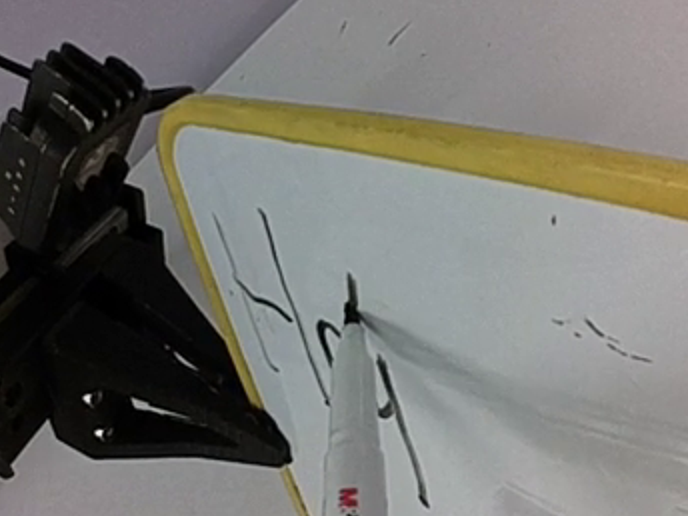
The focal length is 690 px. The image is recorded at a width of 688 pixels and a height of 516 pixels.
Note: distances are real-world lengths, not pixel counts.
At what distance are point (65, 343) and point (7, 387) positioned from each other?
2.2 cm

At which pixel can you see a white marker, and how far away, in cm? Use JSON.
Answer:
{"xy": [353, 469], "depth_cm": 10.9}

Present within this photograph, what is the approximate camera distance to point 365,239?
4.86 inches

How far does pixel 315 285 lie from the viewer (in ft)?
0.475

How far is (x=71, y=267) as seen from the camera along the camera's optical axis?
0.210 metres

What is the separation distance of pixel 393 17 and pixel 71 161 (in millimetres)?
404

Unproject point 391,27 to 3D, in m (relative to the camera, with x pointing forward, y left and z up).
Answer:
(0.501, -0.035, 0.175)

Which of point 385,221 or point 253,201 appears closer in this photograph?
point 385,221

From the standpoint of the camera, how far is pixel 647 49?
364 millimetres

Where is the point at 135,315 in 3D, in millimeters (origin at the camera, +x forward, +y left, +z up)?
(214, 67, -18)

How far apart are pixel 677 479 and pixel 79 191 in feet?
0.508

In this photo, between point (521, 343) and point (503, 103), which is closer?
point (521, 343)

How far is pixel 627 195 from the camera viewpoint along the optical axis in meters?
0.080

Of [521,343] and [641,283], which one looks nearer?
[641,283]

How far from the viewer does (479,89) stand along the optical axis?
416 mm

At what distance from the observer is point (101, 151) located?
0.547 feet

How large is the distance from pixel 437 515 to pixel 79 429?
0.126 m

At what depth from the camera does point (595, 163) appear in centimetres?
8.3
